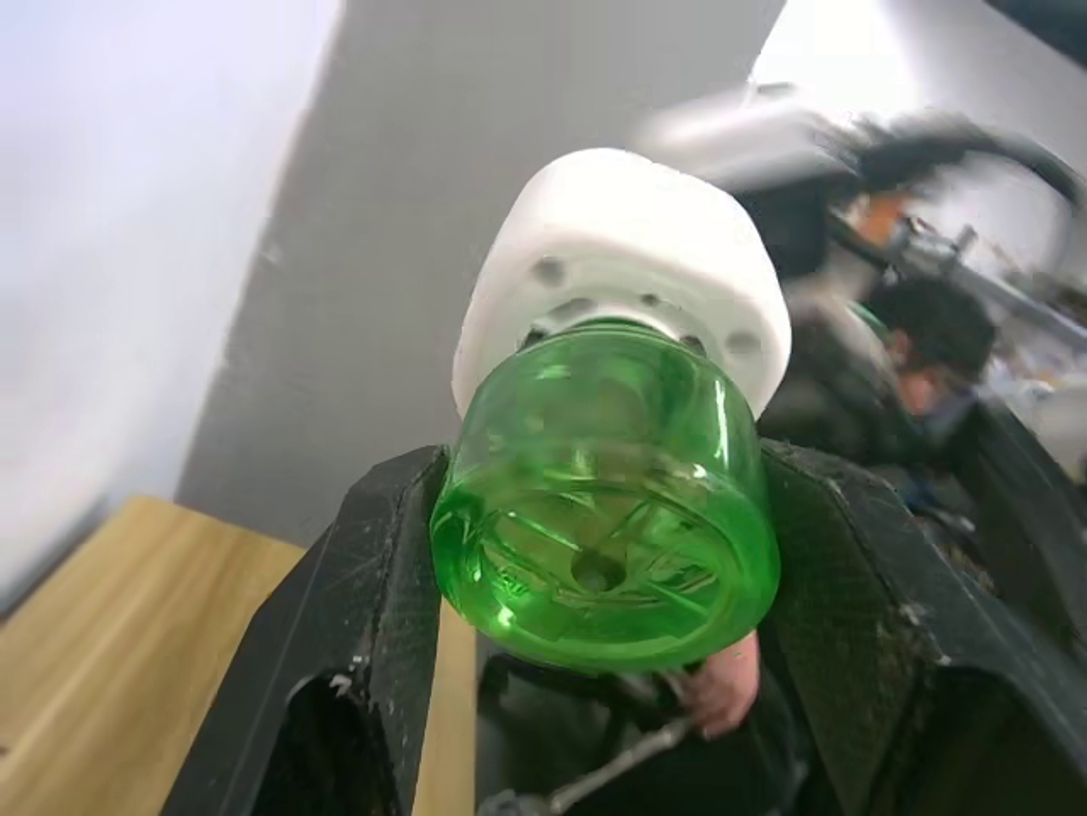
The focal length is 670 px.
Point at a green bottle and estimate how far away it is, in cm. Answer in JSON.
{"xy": [602, 534], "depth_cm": 8.1}
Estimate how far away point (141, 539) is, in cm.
49.0
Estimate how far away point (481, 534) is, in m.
0.081
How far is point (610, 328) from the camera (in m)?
0.097
